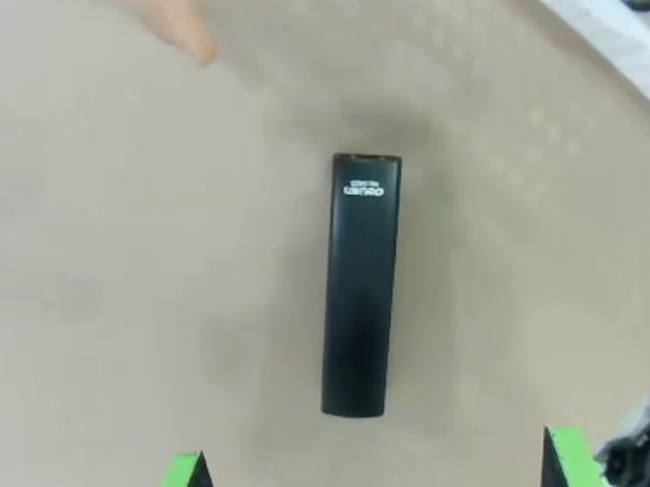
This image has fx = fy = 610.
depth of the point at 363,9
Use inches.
11.2 in
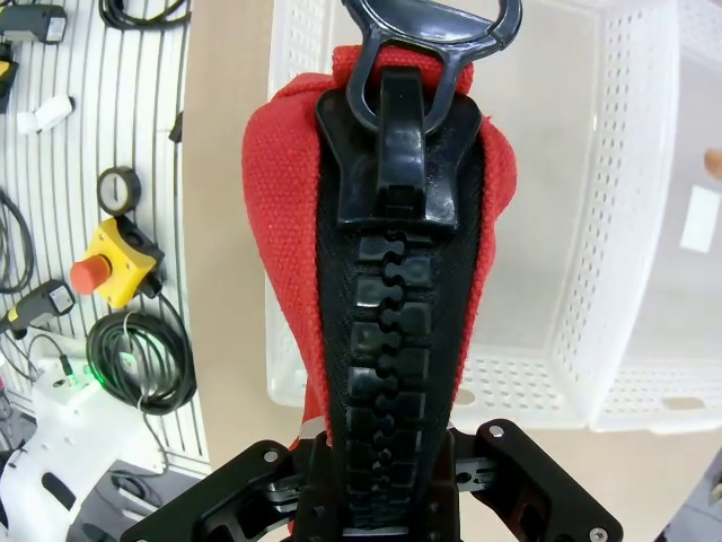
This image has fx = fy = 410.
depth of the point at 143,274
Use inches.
16.8 in
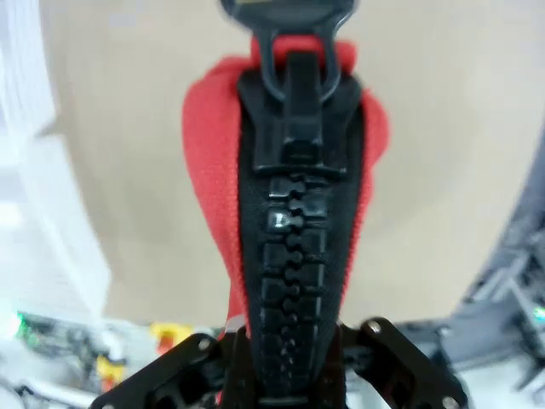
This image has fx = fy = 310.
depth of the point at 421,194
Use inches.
11.4 in
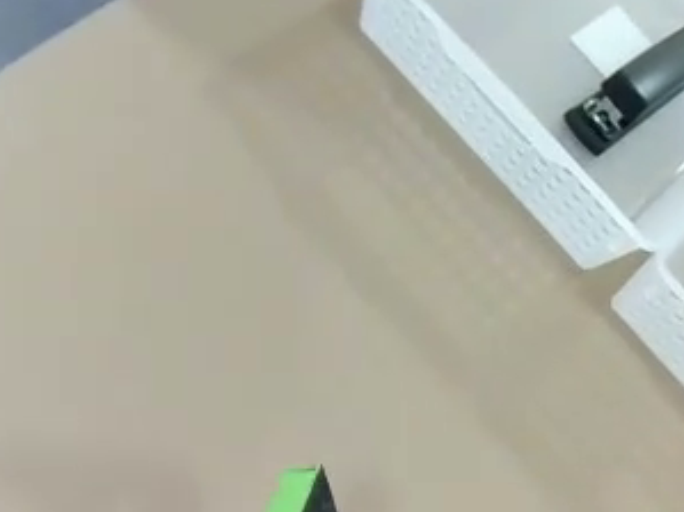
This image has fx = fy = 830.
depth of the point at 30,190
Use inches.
15.9 in
